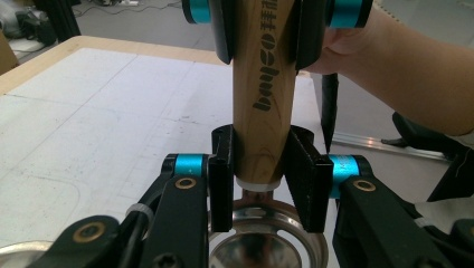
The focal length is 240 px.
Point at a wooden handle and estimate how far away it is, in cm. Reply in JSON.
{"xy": [264, 55], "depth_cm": 8.4}
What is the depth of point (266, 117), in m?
0.093
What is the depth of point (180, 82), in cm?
45.1
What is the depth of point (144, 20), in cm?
258.3
